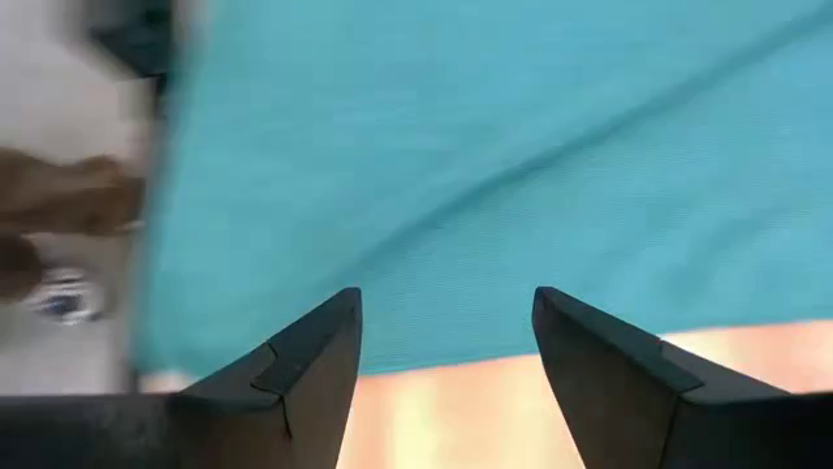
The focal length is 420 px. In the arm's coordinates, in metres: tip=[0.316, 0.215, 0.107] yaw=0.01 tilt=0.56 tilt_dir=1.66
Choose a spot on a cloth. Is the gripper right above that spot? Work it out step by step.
Cloth: pixel (444, 154)
Spot straight below the gripper: (444, 314)
Error right in the image ≈ 0.001 m
Error up in the image ≈ 0.087 m
Image right, in the arm's axes = (cos(yaw), sin(yaw)) = (cos(0.01), sin(0.01)) = (1.000, 0.010)
Image up, in the arm's axes = (-sin(yaw), cos(yaw)) = (-0.010, 1.000)
Move = error right * image right + error up * image up = 0.001 * (1.000, 0.010) + 0.087 * (-0.010, 1.000) = (0.000, 0.087) m
Goal = tip + move = (0.316, 0.215) + (0.000, 0.087) = (0.316, 0.302) m
Length of the move = sqrt(0.000^2 + 0.087^2) = 0.087 m
Lined up (within 0.02 m)? 0.087 >= 0.02, so no
